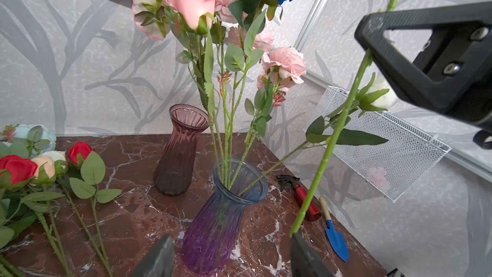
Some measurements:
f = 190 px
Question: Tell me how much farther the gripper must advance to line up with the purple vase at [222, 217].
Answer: Approximately 17.3 cm.

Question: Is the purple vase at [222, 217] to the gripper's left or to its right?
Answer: For the purple vase at [222, 217], it's left.

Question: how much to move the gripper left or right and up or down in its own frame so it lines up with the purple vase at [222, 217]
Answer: Move the gripper 1.2 cm left and 17.4 cm down.

